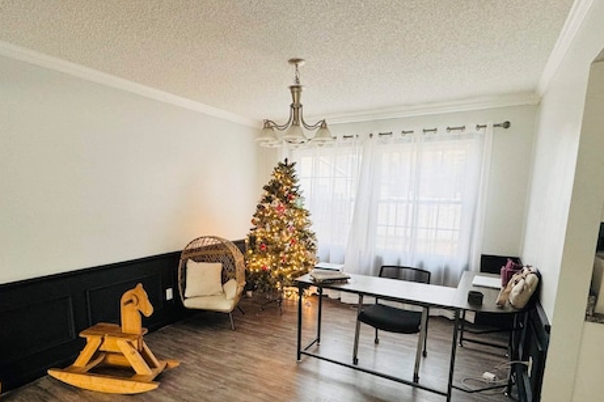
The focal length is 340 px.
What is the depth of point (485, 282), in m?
3.104
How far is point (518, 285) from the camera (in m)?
2.342
